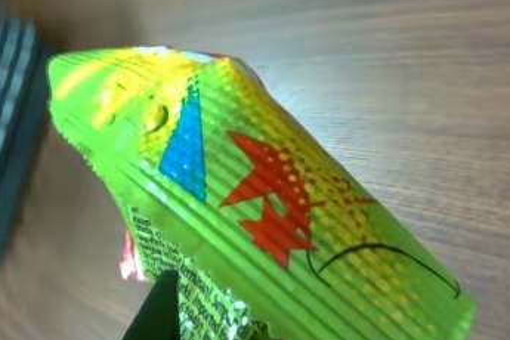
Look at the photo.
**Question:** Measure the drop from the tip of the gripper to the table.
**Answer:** Roughly 24.5 cm

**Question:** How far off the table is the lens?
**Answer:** Roughly 32.3 cm

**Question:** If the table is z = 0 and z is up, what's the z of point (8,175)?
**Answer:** Roughly 2.5 cm

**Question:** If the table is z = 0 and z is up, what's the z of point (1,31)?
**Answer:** Roughly 9.1 cm

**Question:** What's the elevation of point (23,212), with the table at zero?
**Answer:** Roughly 0.0 cm

